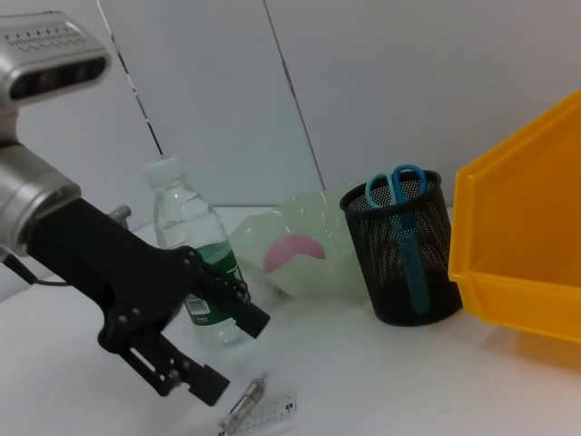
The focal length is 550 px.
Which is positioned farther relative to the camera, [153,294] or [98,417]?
[98,417]

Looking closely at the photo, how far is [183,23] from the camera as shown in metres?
0.83

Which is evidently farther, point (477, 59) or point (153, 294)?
point (477, 59)

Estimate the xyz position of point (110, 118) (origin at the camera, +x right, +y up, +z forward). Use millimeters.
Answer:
(-332, 180, 987)

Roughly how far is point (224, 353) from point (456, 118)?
0.34 meters

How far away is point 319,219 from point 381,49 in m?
0.21

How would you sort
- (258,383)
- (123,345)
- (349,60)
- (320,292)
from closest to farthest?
(123,345) → (258,383) → (320,292) → (349,60)

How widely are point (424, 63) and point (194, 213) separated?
0.30 m

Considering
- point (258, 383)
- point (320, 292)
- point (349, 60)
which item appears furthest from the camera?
point (349, 60)

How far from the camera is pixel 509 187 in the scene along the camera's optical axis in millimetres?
407

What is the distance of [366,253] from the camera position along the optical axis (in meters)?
0.44

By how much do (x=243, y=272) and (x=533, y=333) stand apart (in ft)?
0.94

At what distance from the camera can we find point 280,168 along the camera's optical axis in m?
0.83

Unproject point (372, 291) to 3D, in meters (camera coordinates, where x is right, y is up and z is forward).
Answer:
(0.063, -0.059, 0.453)

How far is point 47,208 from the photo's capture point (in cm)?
33.1

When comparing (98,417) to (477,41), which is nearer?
(98,417)

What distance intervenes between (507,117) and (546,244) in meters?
0.16

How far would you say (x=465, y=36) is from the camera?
0.55 meters

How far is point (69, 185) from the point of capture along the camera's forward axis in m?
0.34

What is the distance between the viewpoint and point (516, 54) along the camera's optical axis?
518 millimetres

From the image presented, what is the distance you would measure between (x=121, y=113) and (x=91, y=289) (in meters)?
0.74

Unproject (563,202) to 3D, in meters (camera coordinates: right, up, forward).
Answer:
(0.225, 0.015, 0.468)

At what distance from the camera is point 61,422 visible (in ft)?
1.55
